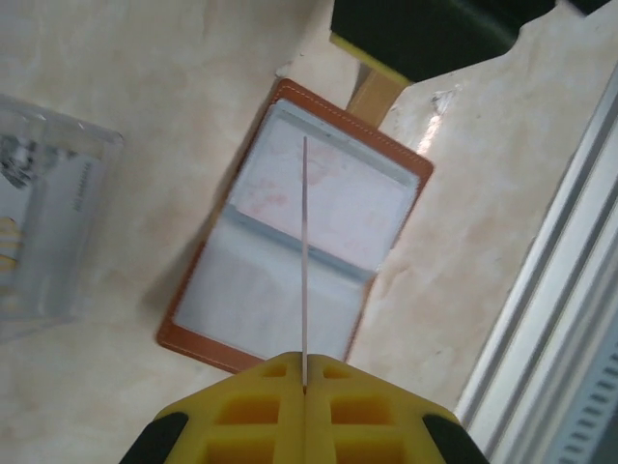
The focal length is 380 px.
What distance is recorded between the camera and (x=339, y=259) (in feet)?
0.71

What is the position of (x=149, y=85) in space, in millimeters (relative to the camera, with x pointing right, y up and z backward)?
(-81, 79, -198)

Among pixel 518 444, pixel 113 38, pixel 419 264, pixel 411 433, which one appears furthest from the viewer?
pixel 518 444

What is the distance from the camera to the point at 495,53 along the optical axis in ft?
0.37

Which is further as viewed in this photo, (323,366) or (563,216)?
(563,216)

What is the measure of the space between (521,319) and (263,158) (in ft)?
0.68

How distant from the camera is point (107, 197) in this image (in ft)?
0.66

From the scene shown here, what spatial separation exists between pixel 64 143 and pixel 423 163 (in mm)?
194

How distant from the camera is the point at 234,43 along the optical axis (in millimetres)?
202

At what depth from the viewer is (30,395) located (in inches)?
8.27

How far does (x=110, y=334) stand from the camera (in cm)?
21.3

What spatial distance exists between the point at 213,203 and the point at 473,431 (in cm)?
23.9

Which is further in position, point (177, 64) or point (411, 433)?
point (177, 64)

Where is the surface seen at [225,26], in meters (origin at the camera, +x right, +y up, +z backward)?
(-0.041, 0.111, -0.200)

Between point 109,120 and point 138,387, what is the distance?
151mm

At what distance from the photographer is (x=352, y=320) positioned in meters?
0.22

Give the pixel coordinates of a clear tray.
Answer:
[48,221]

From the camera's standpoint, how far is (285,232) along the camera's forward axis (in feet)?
0.69

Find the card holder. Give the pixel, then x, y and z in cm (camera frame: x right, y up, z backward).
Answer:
[338, 203], at (2.0, 1.8, -21.3)
